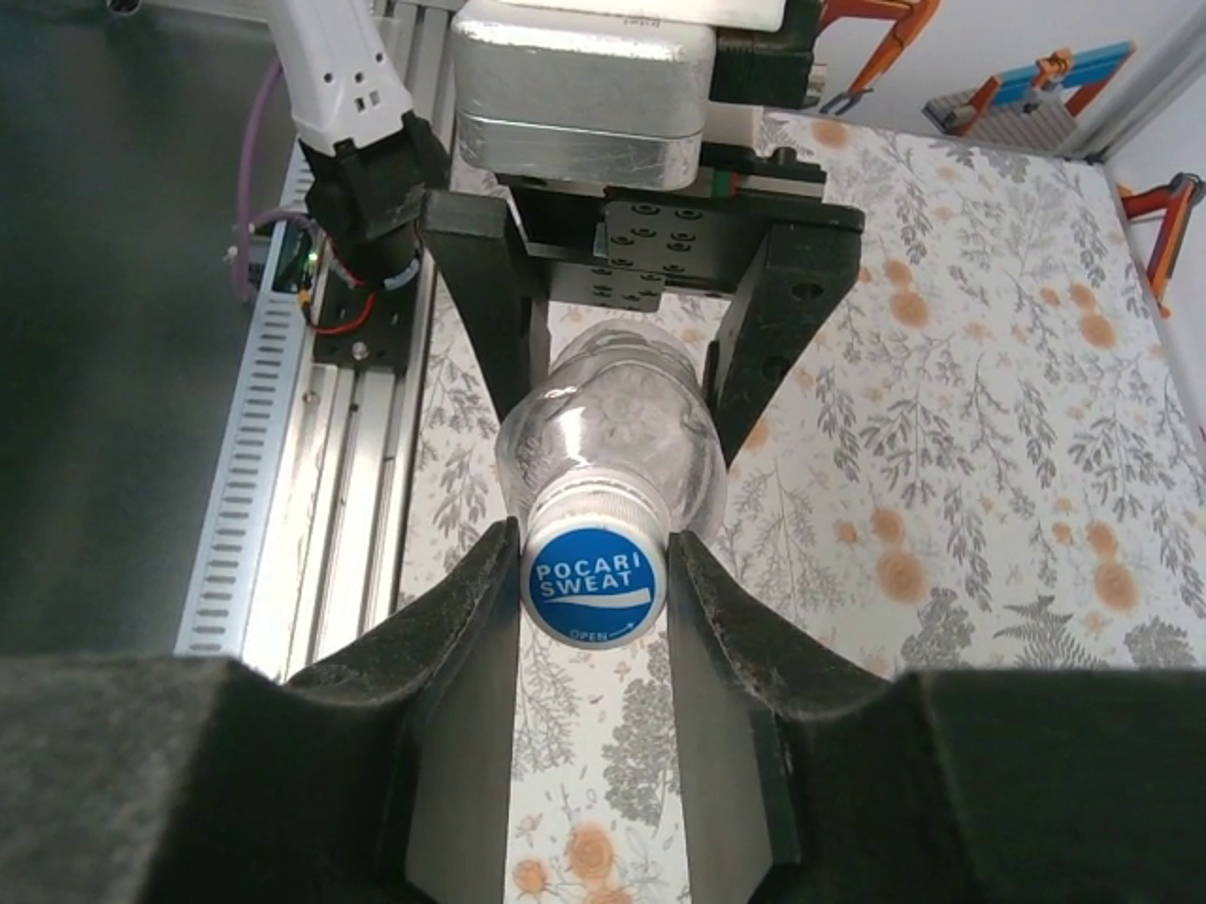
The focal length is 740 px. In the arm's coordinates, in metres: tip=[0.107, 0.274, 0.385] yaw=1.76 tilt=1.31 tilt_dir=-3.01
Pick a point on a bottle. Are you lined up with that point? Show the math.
Bottle: at (611, 430)
Going straight down, the gripper lands at: (598, 544)
Error right in the picture ≈ 0.005 m
Error up in the picture ≈ 0.034 m
Picture right, in the arm's axes = (cos(yaw), sin(yaw)) = (cos(1.76), sin(1.76)) = (-0.188, 0.982)
Picture up, in the arm's axes = (-sin(yaw), cos(yaw)) = (-0.982, -0.188)
Move = error right · picture right + error up · picture up = 0.005 · (-0.188, 0.982) + 0.034 · (-0.982, -0.188) = (-0.034, -0.001) m
Goal = tip + move = (0.107, 0.274) + (-0.034, -0.001) = (0.073, 0.273) m
Length of the move = √((-0.034)² + (-0.001)²) = 0.034 m
Lined up (within 0.02 m)? 0.034 ≥ 0.02, so no
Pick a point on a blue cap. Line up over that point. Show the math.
Blue cap: at (592, 584)
Going straight down, the gripper lands at: (598, 544)
Error right in the picture ≈ -0.002 m
Error up in the picture ≈ -0.009 m
Picture right, in the arm's axes = (cos(yaw), sin(yaw)) = (cos(1.76), sin(1.76)) = (-0.188, 0.982)
Picture up, in the arm's axes = (-sin(yaw), cos(yaw)) = (-0.982, -0.188)
Move = error right · picture right + error up · picture up = -0.002 · (-0.188, 0.982) + (-0.009) · (-0.982, -0.188) = (0.009, 0.000) m
Goal = tip + move = (0.107, 0.274) + (0.009, 0.000) = (0.116, 0.274) m
Length of the move = √(0.009² + 0.000²) = 0.009 m
Already lined up (within 0.02 m)? 0.009 < 0.02, so yes
